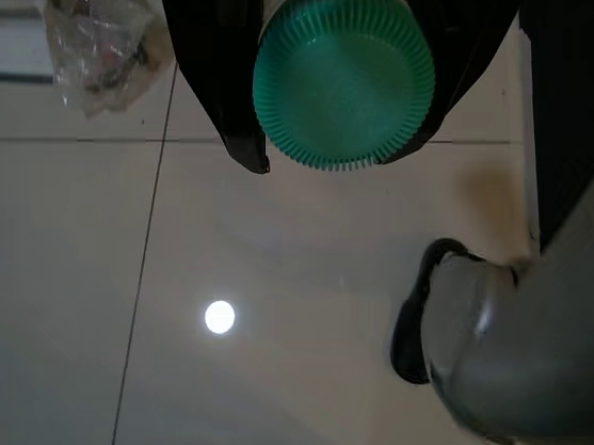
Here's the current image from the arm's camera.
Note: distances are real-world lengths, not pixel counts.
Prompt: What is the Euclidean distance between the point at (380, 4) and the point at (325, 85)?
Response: Approx. 1.4 centimeters.

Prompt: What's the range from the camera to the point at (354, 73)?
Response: Approx. 6.8 centimeters.

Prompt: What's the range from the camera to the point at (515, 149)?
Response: Approx. 59.3 centimeters.

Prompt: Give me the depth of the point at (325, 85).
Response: Approx. 6.9 centimeters.

